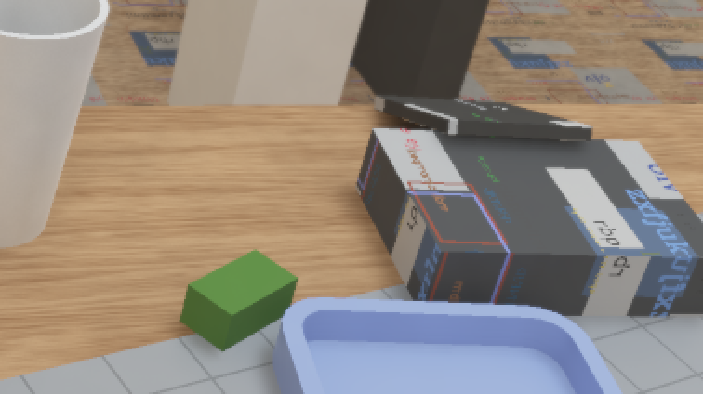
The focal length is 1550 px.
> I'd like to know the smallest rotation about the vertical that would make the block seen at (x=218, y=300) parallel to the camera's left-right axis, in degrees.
53
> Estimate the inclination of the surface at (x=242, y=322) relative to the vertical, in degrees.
1
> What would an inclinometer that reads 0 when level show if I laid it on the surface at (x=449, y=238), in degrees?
0
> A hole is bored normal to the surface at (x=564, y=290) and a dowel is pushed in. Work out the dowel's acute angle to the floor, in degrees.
0
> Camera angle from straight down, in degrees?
59
